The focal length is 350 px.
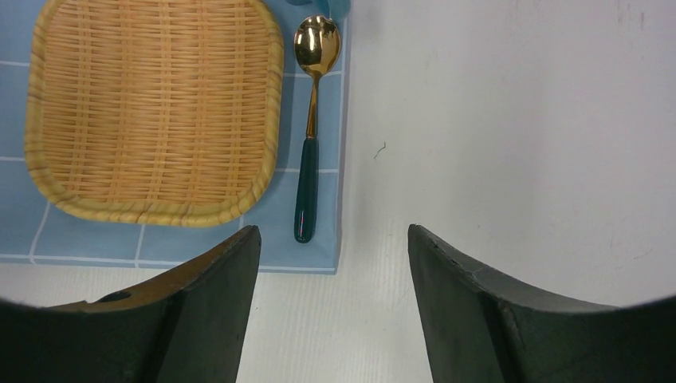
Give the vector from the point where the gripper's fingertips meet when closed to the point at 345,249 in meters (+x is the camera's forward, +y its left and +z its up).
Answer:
(0.142, -0.009, -0.031)

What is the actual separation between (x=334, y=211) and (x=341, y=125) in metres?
0.072

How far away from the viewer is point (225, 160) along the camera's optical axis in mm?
280

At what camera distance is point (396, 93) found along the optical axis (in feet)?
0.969

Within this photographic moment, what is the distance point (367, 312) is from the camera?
11.40 inches

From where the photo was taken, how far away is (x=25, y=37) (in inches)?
11.59

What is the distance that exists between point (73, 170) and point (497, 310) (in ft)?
1.063

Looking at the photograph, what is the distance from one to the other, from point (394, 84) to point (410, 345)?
22.2cm

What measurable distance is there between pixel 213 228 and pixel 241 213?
37 mm

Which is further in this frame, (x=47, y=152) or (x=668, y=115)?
(x=668, y=115)

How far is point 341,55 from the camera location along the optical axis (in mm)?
286

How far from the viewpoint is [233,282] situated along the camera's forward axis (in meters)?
0.109

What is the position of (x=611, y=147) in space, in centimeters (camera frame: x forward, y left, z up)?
(29.3, -23.7, 3.9)

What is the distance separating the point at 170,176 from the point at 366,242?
171 millimetres

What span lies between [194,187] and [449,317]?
0.774 ft

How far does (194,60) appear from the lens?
28.6cm

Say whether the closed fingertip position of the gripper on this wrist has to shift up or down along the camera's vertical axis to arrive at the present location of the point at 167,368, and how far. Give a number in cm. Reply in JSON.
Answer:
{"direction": "down", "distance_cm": 1.9}

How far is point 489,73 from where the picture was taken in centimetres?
29.6

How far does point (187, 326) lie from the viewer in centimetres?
7.7

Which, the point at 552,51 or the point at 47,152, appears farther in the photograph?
the point at 552,51

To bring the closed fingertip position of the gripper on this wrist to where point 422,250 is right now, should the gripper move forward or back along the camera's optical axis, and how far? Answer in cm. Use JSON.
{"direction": "back", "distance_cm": 2.7}

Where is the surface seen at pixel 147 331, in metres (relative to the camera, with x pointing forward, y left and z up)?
(0.061, 0.034, -0.025)

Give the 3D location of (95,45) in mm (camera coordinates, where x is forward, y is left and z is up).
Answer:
(282, 199, 122)

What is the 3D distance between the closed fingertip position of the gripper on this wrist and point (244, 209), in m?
0.136
